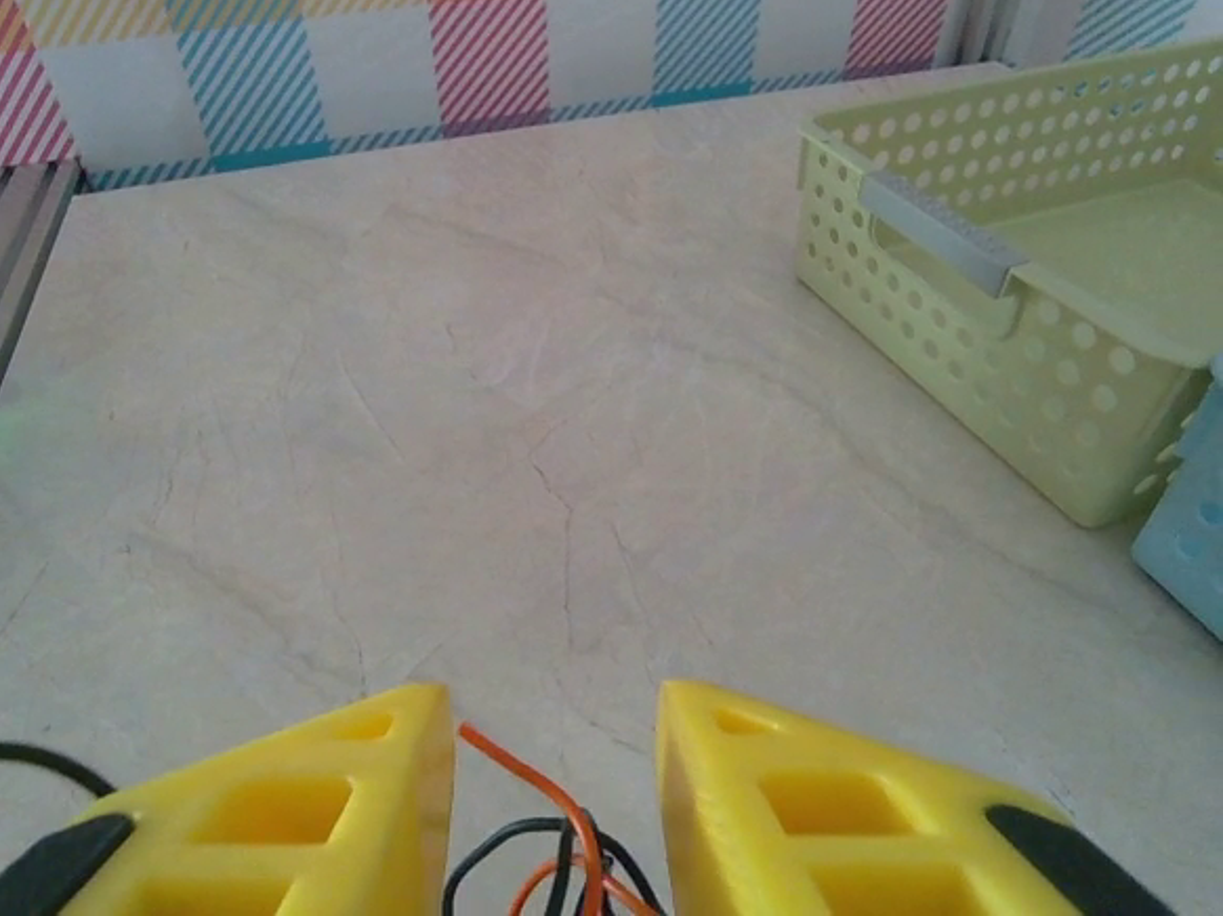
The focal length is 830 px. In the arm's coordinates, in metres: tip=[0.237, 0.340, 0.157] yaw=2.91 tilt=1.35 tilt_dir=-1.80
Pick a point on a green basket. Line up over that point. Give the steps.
Green basket: pixel (1013, 307)
Spot straight below the gripper: below the image
Gap right in the image ≈ 0.162 m
Gap up in the image ≈ 0.196 m
Image right, in the arm's axes = (cos(yaw), sin(yaw)) = (cos(2.91), sin(2.91)) = (-0.973, 0.230)
Image up, in the arm's axes = (-sin(yaw), cos(yaw)) = (-0.230, -0.973)
Move = gap right × image right + gap up × image up = 0.162 × (-0.973, 0.230) + 0.196 × (-0.230, -0.973) = (-0.203, -0.153) m
Goal = tip + move = (0.237, 0.340) + (-0.203, -0.153) = (0.034, 0.187) m
Length of the move = √((-0.203)² + (-0.153)²) = 0.254 m
Already lined up (within 0.02 m)? 0.254 ≥ 0.02, so no
